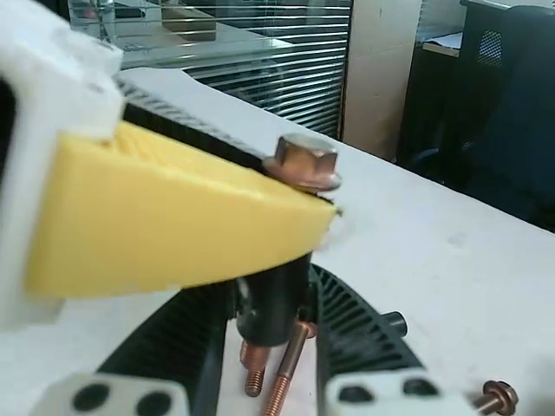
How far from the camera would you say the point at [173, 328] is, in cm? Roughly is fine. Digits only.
10
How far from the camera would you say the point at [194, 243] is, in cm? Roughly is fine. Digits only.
7
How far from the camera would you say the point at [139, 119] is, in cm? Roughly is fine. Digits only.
9
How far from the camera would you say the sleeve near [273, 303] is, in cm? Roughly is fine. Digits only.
12
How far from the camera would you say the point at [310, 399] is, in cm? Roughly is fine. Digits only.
22
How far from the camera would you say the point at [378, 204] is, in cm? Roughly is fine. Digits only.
42
